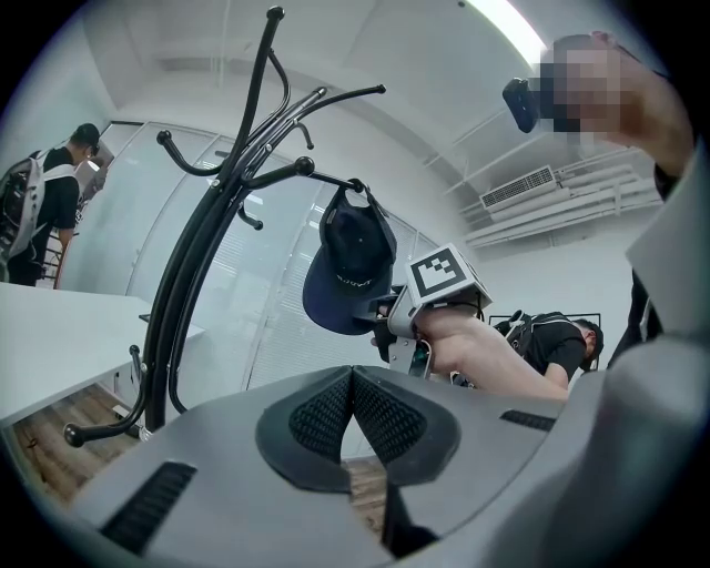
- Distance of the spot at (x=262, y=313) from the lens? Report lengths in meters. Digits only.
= 1.02
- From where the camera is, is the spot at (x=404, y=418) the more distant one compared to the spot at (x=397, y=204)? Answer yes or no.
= no
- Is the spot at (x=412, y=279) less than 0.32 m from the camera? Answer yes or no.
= yes
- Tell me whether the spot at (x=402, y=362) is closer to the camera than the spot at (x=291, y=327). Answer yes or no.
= yes
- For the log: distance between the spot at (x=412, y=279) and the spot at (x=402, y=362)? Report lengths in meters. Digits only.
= 0.09
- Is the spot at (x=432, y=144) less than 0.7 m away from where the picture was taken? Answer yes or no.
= no
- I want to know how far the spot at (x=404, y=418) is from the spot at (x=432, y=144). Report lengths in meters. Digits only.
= 2.27
